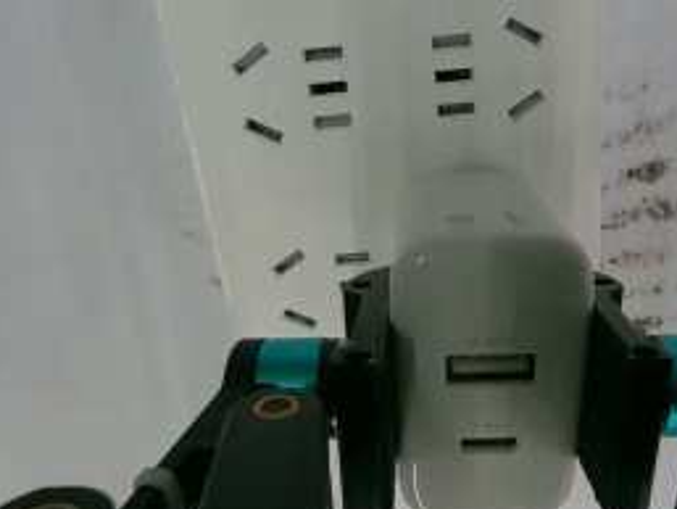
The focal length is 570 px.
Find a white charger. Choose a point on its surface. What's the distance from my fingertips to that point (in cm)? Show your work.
Where the fingertips would meet: at (466, 349), depth ≈ 11.2 cm
White charger: at (493, 270), depth ≈ 8.5 cm
Forward = object depth - fingertip depth = 8.5 - 11.2 = -2.7 cm
Right of the fingertips ≈ 0.2 cm
Down from the fingertips ≈ -1.3 cm
Distance = √(forward² + right² + down²) = √((-2.7)² + 0.2² + (-1.3)²) = 3.0 cm
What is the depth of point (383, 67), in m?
0.113
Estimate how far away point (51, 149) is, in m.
0.145
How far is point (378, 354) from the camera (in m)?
0.081
